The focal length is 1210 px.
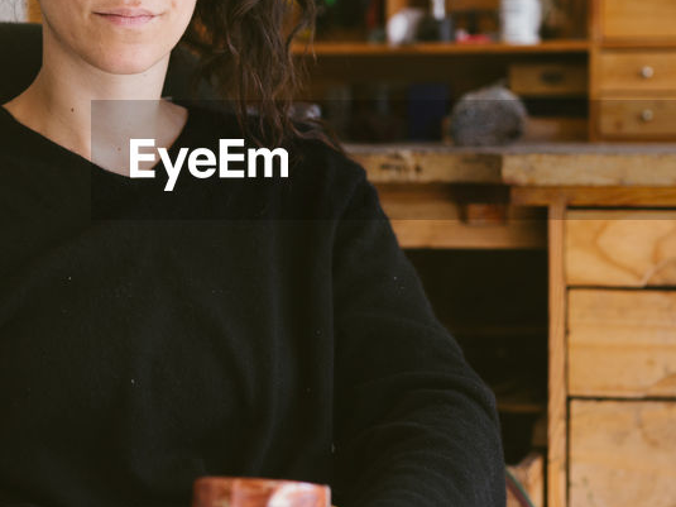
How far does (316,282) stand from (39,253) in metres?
0.20

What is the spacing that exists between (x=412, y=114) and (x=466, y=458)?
3.53 feet

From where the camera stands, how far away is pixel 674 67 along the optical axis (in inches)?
69.2

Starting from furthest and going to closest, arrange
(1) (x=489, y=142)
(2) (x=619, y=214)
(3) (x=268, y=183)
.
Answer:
(1) (x=489, y=142)
(2) (x=619, y=214)
(3) (x=268, y=183)

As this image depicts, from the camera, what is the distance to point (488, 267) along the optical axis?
184 centimetres

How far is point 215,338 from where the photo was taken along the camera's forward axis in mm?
877

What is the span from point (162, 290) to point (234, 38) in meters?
0.28

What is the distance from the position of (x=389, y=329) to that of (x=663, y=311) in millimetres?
461

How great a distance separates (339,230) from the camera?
942mm

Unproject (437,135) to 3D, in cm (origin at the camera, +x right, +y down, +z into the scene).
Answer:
(15, -18, 185)

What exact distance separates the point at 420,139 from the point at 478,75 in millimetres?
158

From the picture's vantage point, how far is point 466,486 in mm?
820

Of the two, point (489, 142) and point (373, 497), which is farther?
point (489, 142)

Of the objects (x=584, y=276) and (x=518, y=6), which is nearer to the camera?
(x=584, y=276)

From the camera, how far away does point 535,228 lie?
1.33 metres

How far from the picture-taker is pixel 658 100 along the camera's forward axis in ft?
5.80

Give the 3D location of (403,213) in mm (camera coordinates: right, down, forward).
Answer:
(73, -46, 1354)

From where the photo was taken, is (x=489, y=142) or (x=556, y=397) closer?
(x=556, y=397)

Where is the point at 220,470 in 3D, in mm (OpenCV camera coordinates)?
(-84, 154, 881)

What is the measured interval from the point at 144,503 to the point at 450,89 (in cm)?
119

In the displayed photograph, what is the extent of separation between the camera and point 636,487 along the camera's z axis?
128 cm

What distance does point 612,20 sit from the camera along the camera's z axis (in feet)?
5.79

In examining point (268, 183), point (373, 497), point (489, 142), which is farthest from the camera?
point (489, 142)
